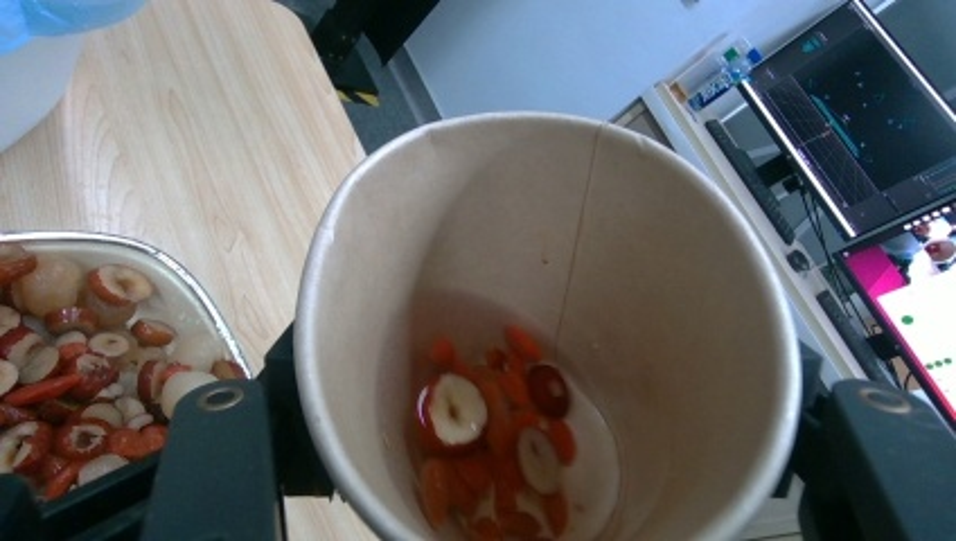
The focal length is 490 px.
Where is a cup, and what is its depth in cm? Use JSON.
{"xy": [542, 226], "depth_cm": 11.7}
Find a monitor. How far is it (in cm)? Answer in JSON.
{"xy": [857, 125], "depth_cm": 133.9}
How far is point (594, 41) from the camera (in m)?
1.385
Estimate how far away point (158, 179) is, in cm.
36.2
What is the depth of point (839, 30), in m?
1.324
